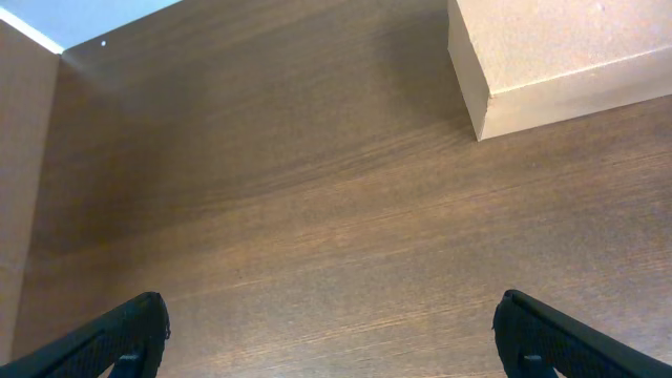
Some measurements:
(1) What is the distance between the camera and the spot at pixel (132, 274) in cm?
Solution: 44.4
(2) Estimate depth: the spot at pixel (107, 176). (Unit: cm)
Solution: 51.4
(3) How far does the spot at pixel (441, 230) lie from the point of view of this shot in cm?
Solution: 35.5
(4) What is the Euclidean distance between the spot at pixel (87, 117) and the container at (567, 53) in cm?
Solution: 67.8
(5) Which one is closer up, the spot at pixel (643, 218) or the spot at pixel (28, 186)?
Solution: spot at pixel (643, 218)
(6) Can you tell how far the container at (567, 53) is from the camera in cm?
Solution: 27.3
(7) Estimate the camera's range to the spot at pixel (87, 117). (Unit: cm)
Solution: 57.2
